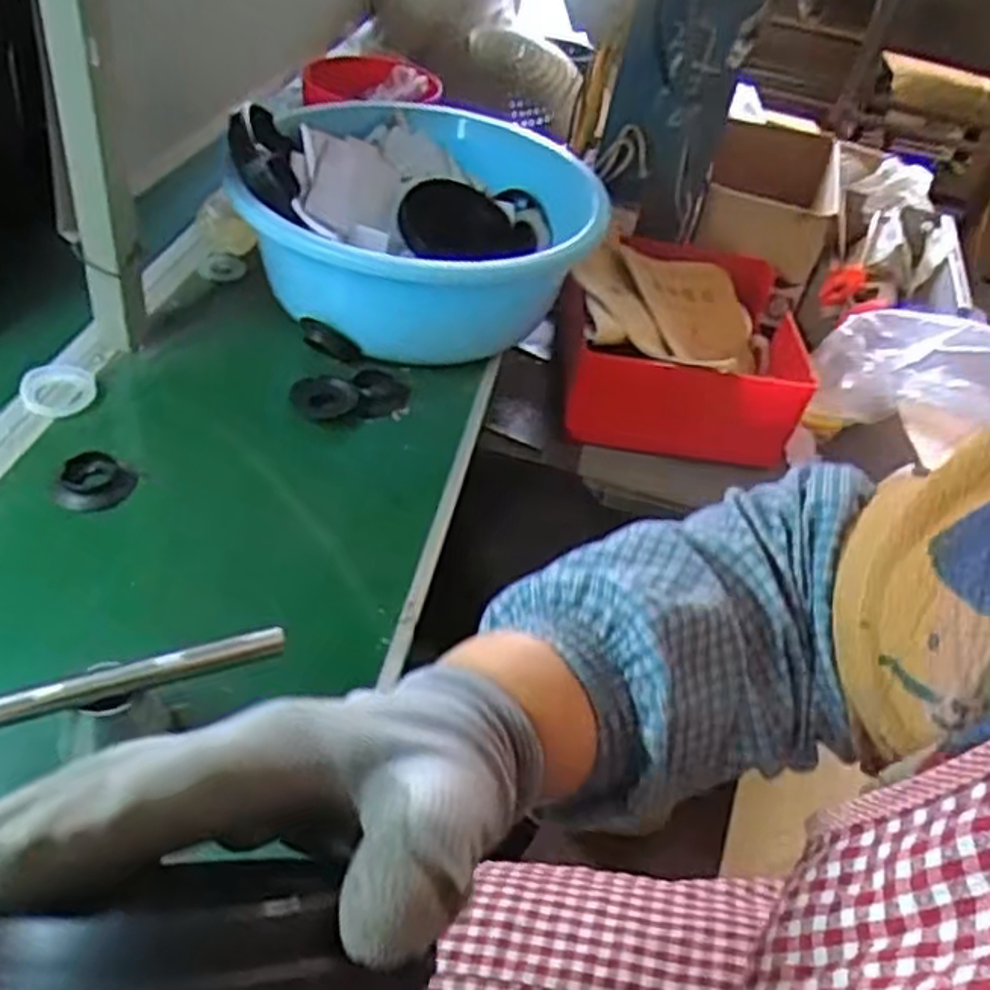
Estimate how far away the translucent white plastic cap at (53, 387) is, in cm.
76.1
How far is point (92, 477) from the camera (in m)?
0.68
